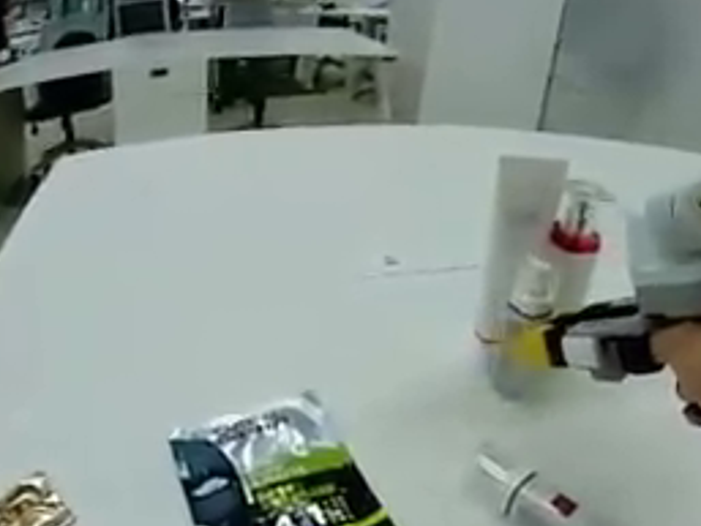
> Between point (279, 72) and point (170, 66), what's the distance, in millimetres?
1453mm
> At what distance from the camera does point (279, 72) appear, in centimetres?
358.7cm
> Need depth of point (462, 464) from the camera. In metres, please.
0.371m
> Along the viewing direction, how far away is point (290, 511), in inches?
13.1in
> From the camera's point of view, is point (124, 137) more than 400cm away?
no
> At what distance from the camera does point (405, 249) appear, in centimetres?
65.3cm
